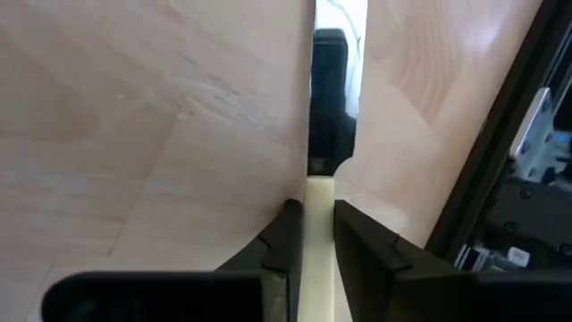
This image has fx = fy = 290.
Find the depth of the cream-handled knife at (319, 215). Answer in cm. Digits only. 9.9
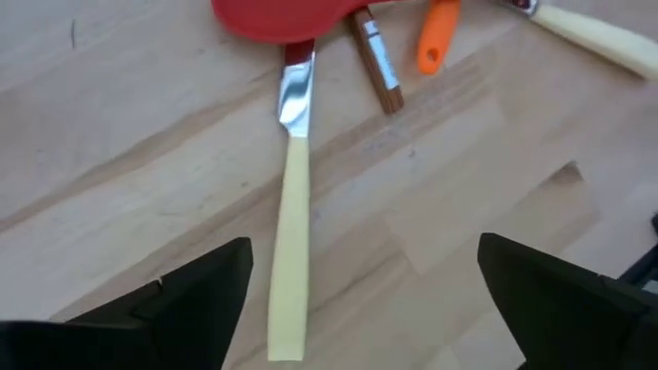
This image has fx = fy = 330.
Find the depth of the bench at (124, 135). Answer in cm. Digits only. 14.9
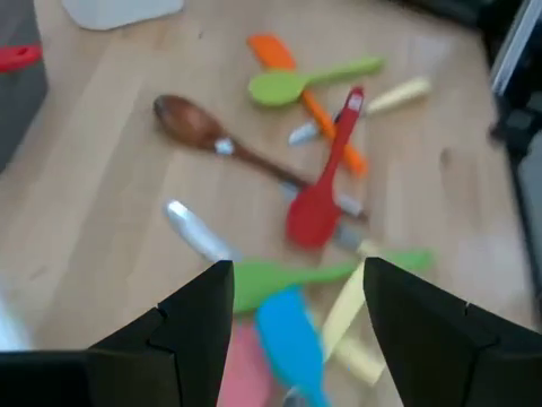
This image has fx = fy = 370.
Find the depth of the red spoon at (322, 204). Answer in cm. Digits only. 32.3
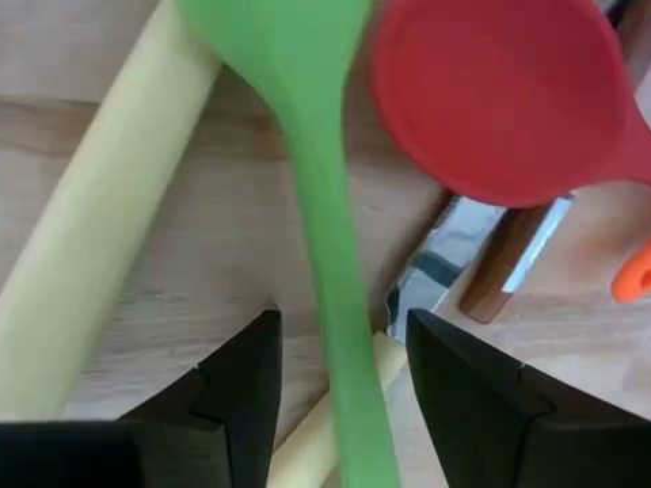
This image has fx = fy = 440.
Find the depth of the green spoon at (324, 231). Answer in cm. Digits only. 8.5
